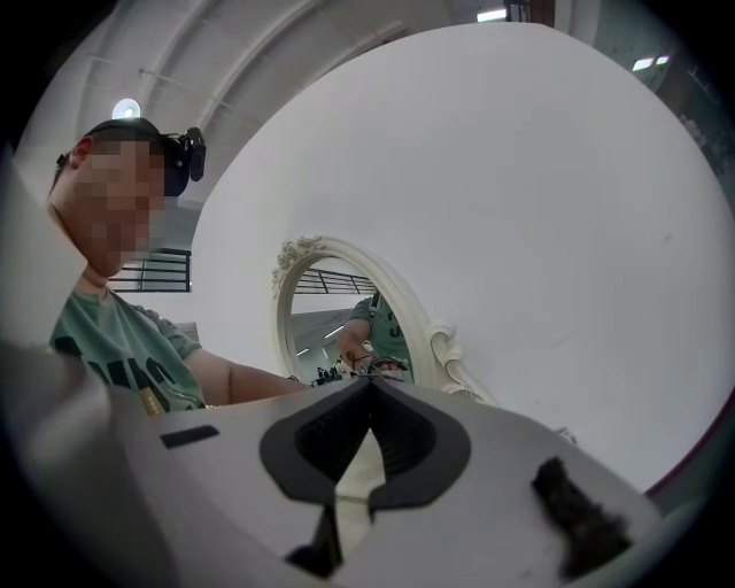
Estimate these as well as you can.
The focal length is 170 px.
1. camera to pixel (424, 351) distance pls
Don't use digits.
thirty-three centimetres
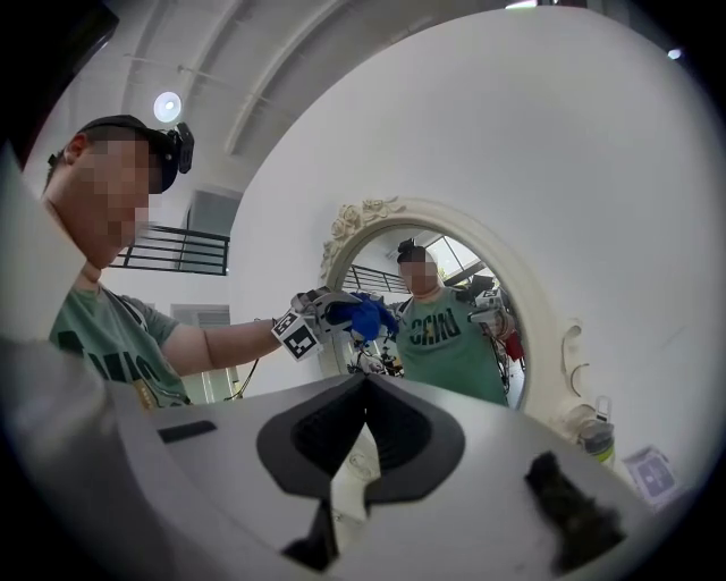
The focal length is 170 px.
2. camera to pixel (352, 284) distance pls
Don't use digits.
fifty centimetres
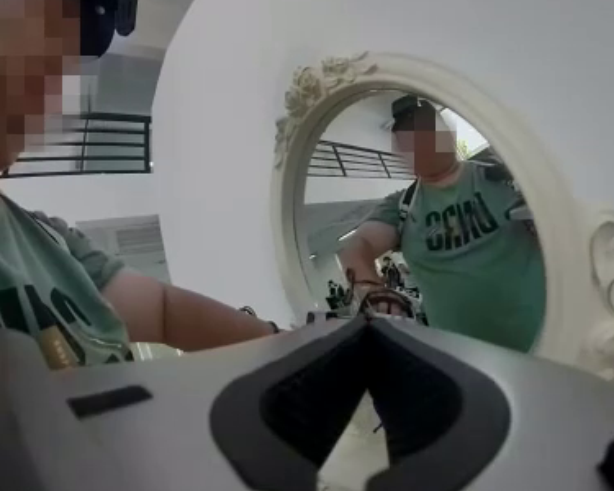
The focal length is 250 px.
3. camera to pixel (382, 4) distance pls
Don't use digits.
twenty-six centimetres
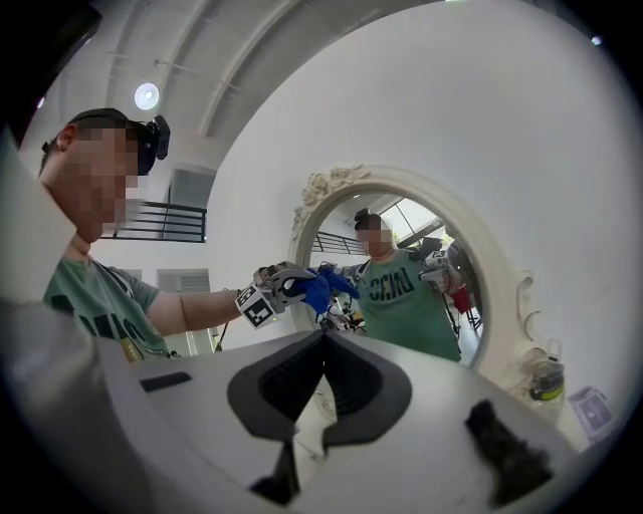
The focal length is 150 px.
4. camera to pixel (217, 155) distance pls
Don't use digits.
two hundred ninety-six centimetres
